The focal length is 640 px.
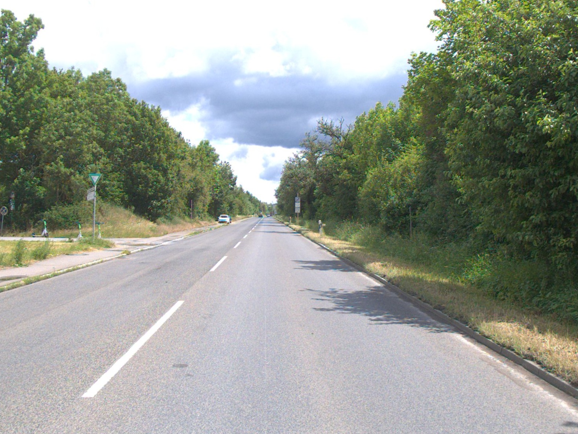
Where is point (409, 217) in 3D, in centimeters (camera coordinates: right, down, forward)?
(499, 0, 2651)

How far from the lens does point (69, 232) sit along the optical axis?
43.2 m

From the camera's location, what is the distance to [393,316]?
9.92 m

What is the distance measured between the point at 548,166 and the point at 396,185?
22.5 meters

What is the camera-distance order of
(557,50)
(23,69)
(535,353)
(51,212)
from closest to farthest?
(535,353), (557,50), (51,212), (23,69)

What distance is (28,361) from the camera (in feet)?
23.0

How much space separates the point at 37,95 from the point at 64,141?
3.79 metres

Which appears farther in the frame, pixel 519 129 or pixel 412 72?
pixel 412 72

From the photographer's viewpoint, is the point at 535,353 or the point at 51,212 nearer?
the point at 535,353

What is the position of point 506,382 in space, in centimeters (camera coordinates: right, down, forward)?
(205, 148, 605)

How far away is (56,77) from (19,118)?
9.36 meters

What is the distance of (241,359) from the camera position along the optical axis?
6875 millimetres

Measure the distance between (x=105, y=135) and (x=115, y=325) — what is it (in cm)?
4523

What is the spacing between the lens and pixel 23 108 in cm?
4668

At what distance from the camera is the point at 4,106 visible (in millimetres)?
45967

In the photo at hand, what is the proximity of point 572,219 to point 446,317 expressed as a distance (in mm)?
2814

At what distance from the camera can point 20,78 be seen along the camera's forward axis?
47525 mm

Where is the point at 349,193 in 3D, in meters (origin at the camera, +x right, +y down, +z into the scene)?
(4.85, -1.79, 51.42)

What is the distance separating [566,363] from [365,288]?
294 inches

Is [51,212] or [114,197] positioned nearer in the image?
[51,212]

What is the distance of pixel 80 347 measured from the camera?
24.8 feet

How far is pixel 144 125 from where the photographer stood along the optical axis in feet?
172

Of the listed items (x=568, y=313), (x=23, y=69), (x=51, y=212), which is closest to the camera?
(x=568, y=313)
